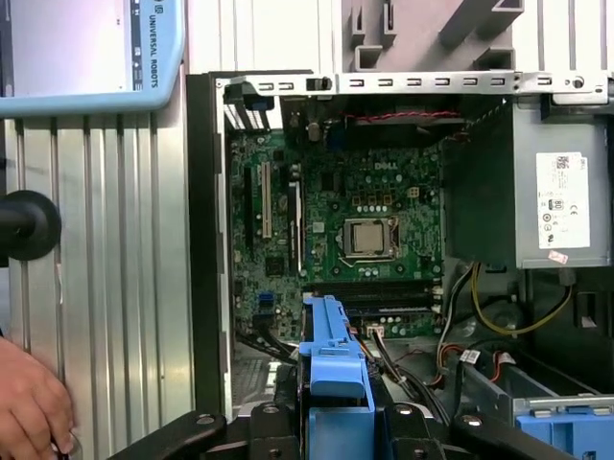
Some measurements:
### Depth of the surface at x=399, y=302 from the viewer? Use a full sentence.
The surface at x=399, y=302 appears at a camera distance of 43.9 centimeters.

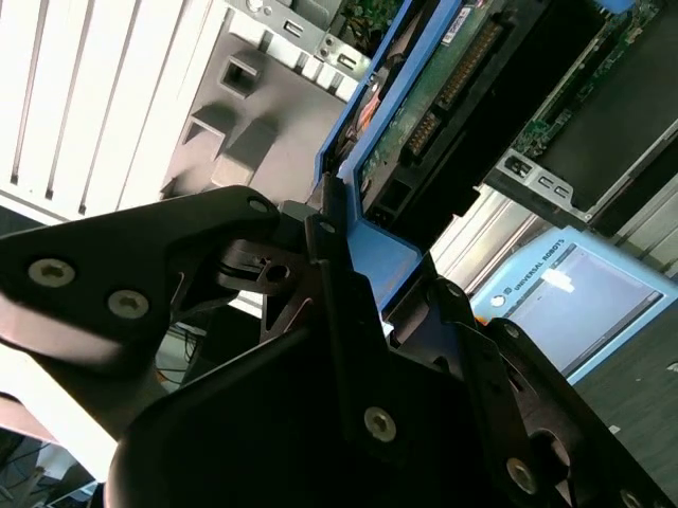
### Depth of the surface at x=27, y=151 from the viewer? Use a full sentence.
The surface at x=27, y=151 appears at a camera distance of 47.4 centimeters.

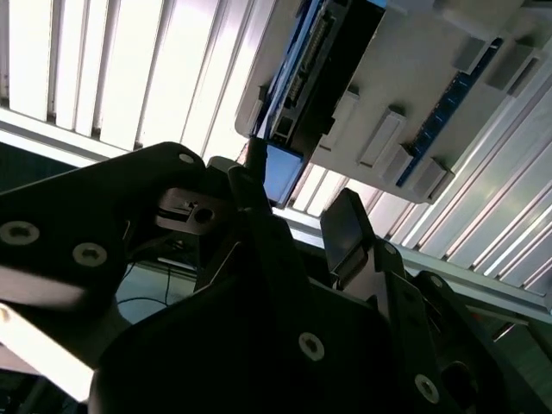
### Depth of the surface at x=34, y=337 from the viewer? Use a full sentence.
The surface at x=34, y=337 appears at a camera distance of 6.3 centimeters.

